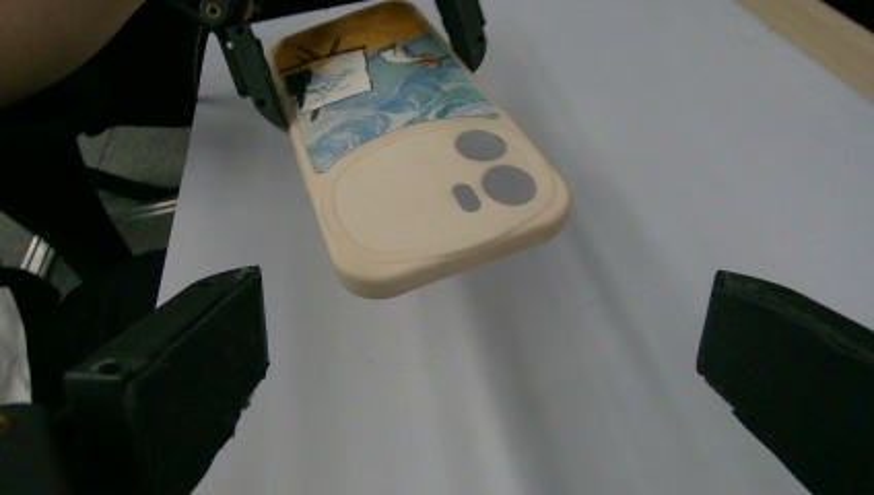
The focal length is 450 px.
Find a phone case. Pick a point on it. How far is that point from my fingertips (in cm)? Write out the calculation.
Where the fingertips would meet: pixel (471, 273), depth ≈ 11.2 cm
Phone case: pixel (433, 196), depth ≈ 13.8 cm
Forward = object depth - fingertip depth = 13.8 - 11.2 = 2.6 cm
Right of the fingertips ≈ -1.0 cm
Down from the fingertips ≈ -2.2 cm
Total distance = √(forward² + right² + down²) = √(2.6² + (-1.0)² + (-2.2)²) = 3.5 cm
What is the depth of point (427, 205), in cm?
13.6
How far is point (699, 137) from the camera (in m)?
0.306
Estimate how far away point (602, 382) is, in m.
0.223
